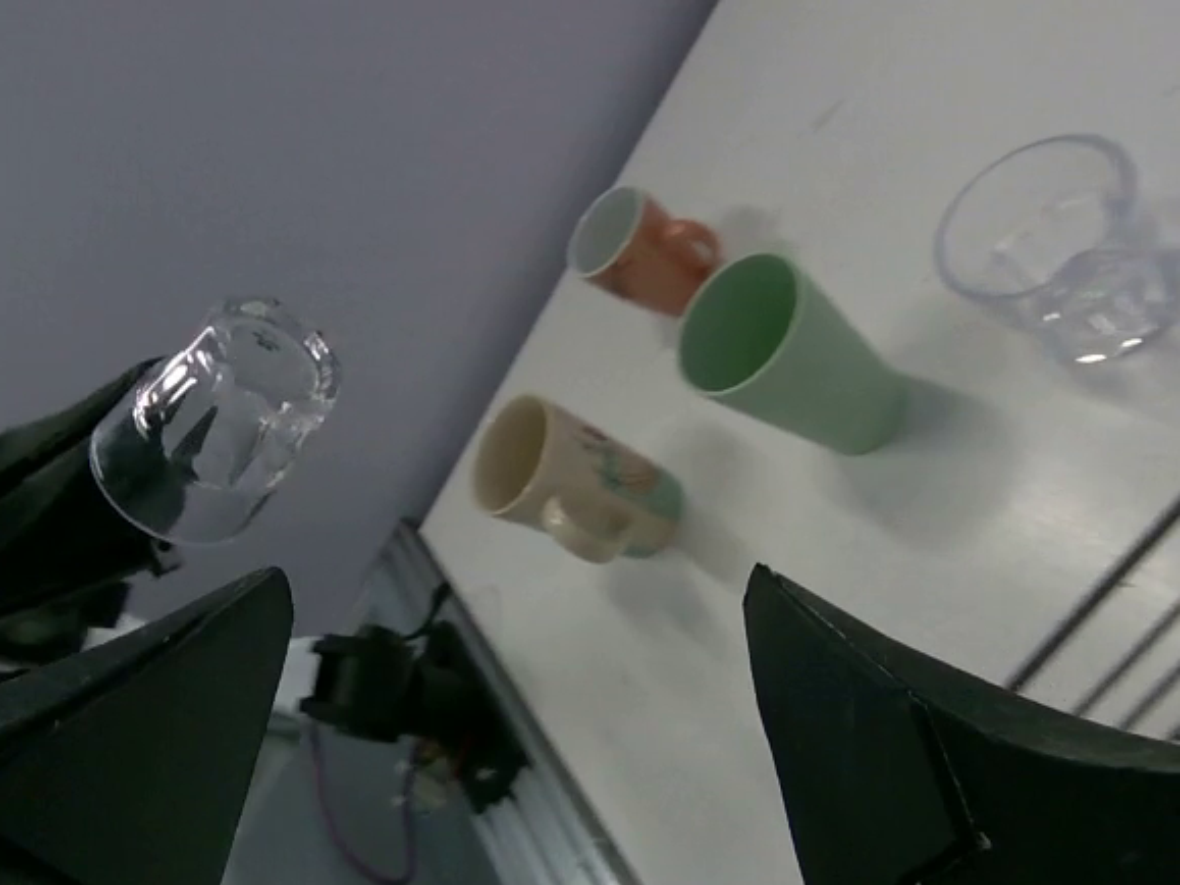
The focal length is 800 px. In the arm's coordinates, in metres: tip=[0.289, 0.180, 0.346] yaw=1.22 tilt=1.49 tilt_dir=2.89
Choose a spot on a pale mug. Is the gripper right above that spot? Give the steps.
Pale mug: at (553, 474)
Going straight down, the gripper lands at: (1134, 816)
Offset right in the picture ≈ -0.226 m
Offset up in the picture ≈ 0.227 m
Picture right, in the arm's axes = (cos(yaw), sin(yaw)) = (cos(1.22), sin(1.22)) = (0.344, 0.939)
Picture up, in the arm's axes = (-sin(yaw), cos(yaw)) = (-0.939, 0.344)
Move = offset right · picture right + offset up · picture up = -0.226 · (0.344, 0.939) + 0.227 · (-0.939, 0.344) = (-0.291, -0.134) m
Goal = tip + move = (0.289, 0.180) + (-0.291, -0.134) = (-0.002, 0.046) m
Distance to move = √((-0.291)² + (-0.134)²) = 0.320 m
Lined up (within 0.02 m)? 0.320 ≥ 0.02, so no
